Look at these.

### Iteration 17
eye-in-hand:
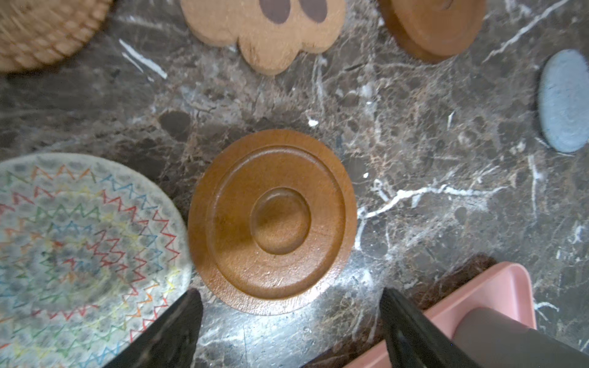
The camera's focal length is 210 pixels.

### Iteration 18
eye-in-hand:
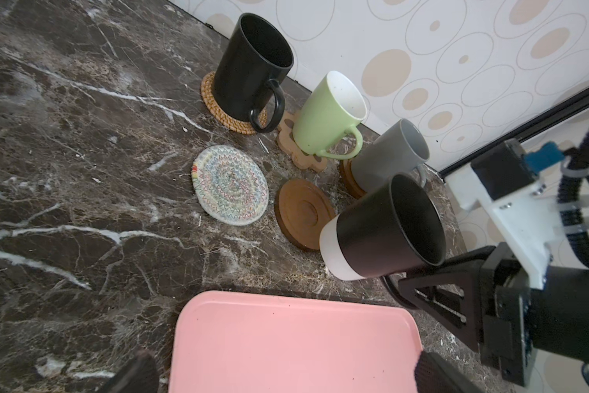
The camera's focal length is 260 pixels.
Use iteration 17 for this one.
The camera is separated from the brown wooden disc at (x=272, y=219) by 130mm.
